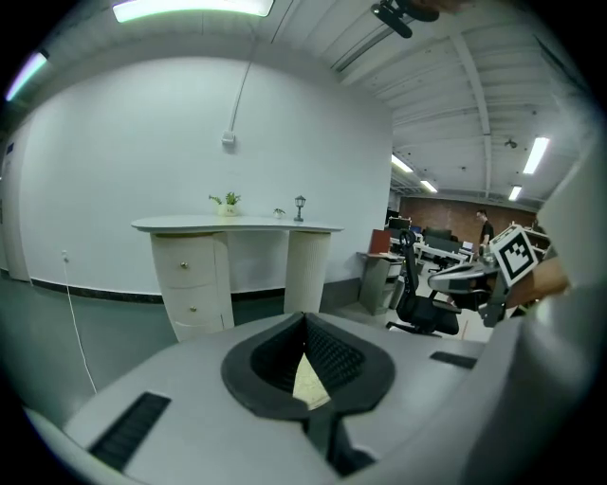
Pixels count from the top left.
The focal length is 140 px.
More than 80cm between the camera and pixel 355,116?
yes
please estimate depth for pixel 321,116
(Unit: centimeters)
109cm
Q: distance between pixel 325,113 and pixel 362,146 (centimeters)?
55cm
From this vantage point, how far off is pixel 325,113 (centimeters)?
109cm
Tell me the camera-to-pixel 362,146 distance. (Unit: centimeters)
136cm
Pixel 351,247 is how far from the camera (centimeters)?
162cm
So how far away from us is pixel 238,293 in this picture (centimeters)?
117cm
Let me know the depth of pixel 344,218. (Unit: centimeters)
149cm
